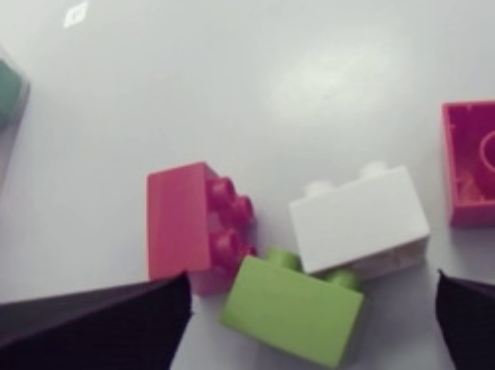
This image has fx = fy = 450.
Which way should the camera pan to push the white brick at (x=361, y=222) further from the centre of the view, left or right?

Left

In image coordinates where y increases downward, which object has the smaller y value: the white brick at (x=361, y=222) or the lime green brick at (x=292, y=307)?

The white brick

